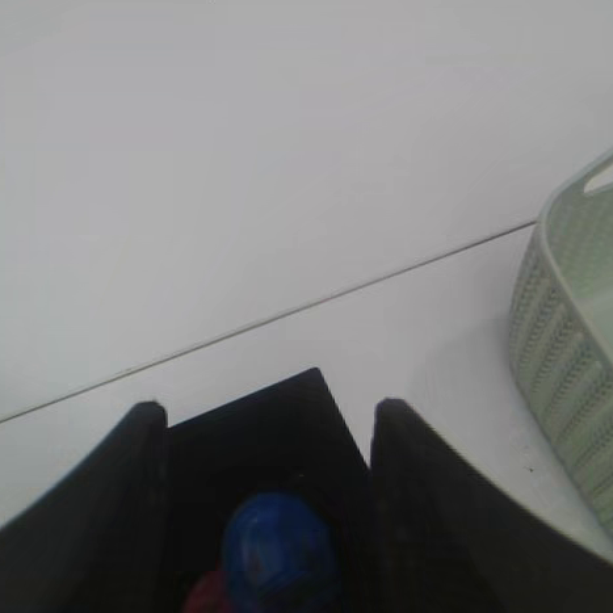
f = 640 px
Am I, at my fingertips, closer than 100 mm to the green basket @ 599,378? (Y/N) N
What offset, measured in the gripper's frame, separates the fingertips from the blue pencil sharpener @ 280,554? A rough figure will do. right 4 mm / down 90 mm / forward 67 mm
Distance from the end of the fingers to the black pen holder @ 271,436, please. A rough figure will do. 84 mm
